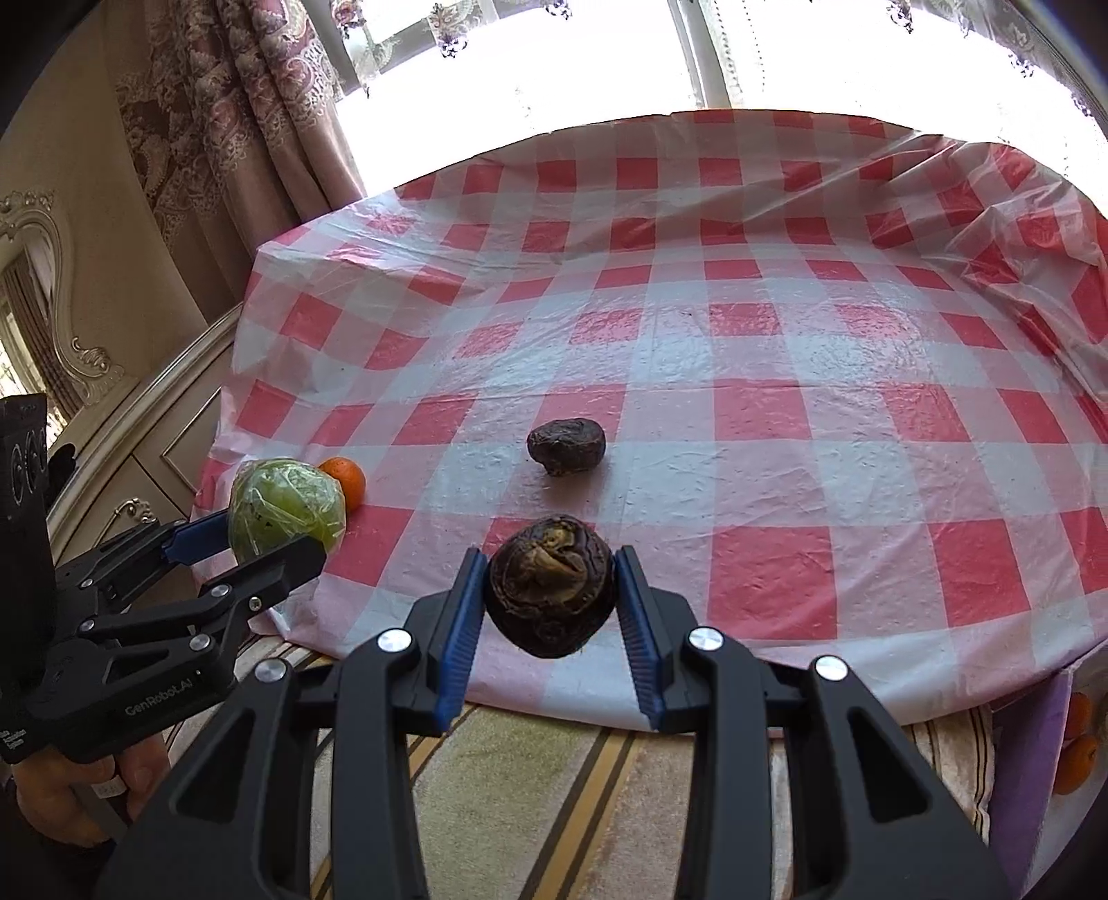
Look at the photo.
The true width of the dark wrinkled fruit at pixel (548, 598) is 38mm.
A string stretched from the green fruit at pixel (278, 498) to the dark wrinkled fruit at pixel (548, 598) would measure 115mm.
Of the green fruit at pixel (278, 498) and the dark wrinkled fruit at pixel (548, 598), the more remote from the camera is the green fruit.
